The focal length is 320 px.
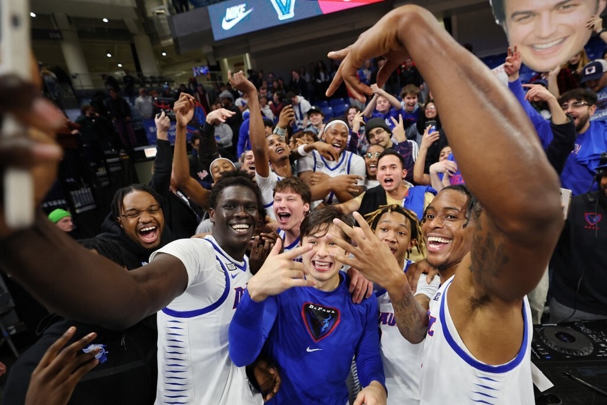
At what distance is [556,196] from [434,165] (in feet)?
10.5

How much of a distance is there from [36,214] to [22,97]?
318mm

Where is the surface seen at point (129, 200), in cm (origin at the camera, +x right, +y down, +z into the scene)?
(-137, -1, 255)

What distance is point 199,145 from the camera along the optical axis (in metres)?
4.92

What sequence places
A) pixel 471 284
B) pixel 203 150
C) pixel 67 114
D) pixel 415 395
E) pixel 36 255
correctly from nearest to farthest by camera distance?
1. pixel 36 255
2. pixel 471 284
3. pixel 415 395
4. pixel 203 150
5. pixel 67 114

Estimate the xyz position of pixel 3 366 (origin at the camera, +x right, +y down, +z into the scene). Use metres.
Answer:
(-2.44, 1.33, 2.63)

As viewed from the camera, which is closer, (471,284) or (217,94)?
(471,284)

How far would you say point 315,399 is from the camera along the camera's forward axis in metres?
1.85

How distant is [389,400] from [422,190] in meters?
2.06

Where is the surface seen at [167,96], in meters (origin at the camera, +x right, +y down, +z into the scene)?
(-4.65, -3.61, 11.04)

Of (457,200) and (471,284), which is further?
(457,200)

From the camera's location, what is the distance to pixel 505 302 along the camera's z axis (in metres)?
0.98

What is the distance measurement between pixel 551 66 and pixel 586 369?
22.1 feet

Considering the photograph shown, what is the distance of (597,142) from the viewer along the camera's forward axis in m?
3.60

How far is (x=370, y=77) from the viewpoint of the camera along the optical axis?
1095cm

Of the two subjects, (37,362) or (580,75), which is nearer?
(37,362)

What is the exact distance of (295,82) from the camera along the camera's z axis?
14078 millimetres

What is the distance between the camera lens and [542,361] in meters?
1.88

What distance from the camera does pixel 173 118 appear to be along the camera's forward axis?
15.7 ft

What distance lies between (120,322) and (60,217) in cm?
420

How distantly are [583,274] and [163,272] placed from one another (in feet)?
11.1

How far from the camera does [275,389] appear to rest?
1.83m

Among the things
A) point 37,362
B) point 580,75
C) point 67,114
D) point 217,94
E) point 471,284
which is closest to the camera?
point 471,284
